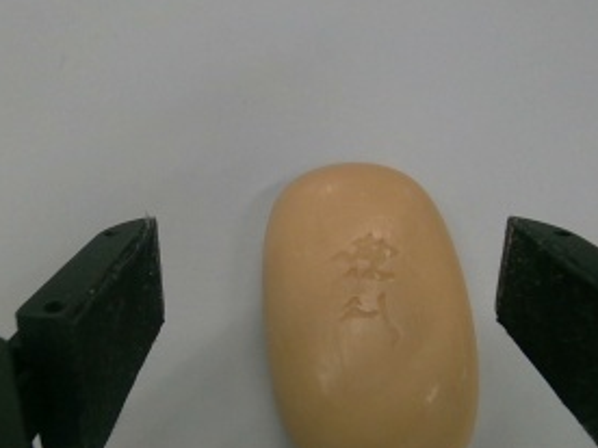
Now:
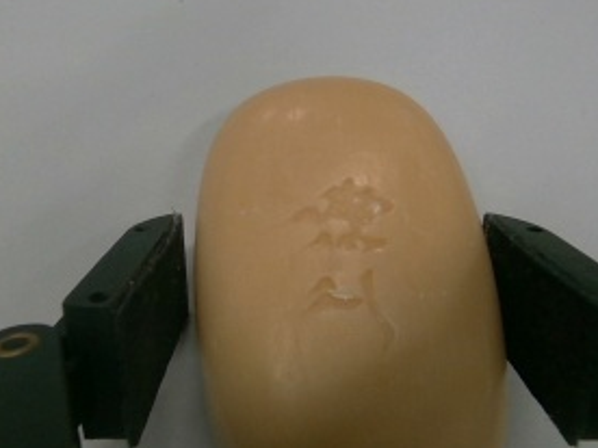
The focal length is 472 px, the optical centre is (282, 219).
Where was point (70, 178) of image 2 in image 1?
[163, 229]
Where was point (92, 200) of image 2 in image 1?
[179, 245]
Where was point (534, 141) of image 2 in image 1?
[504, 209]
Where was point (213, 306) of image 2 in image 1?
[274, 319]
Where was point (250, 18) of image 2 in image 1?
[293, 115]
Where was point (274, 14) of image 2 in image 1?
[311, 112]
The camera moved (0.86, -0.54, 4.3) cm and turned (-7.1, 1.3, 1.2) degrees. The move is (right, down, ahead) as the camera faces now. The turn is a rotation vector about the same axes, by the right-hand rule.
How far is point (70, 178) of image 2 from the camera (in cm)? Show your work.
In image 1: (163, 229)
Lens distortion: small
With the camera's turn undone = (163, 229) rotated by (7.1, -1.3, -1.2) degrees = (151, 173)
Shift in x = 151 - 70 = 81 px
Pixels from centre = 151 - 282 = -131 px
Depth = (focal length · move right - pixels from centre · move ahead) / shift = (472 · 0.86 - (-131) · 4.3) / 81 = (405.92 - (-563.3)) / 81 = 969.22 / 81 = 12.0 cm
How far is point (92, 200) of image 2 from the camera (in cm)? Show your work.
In image 1: (179, 245)
Lens distortion: small
With the camera's turn undone = (179, 245) rotated by (7.1, -1.3, -1.2) degrees = (168, 189)
Shift in x = 168 - 92 = 76 px
Pixels from centre = 168 - 282 = -114 px
Depth = (focal length · move right - pixels from centre · move ahead) / shift = (472 · 0.86 - (-114) · 4.3) / 76 = (405.92 - (-490.2)) / 76 = 896.12 / 76 = 11.8 cm
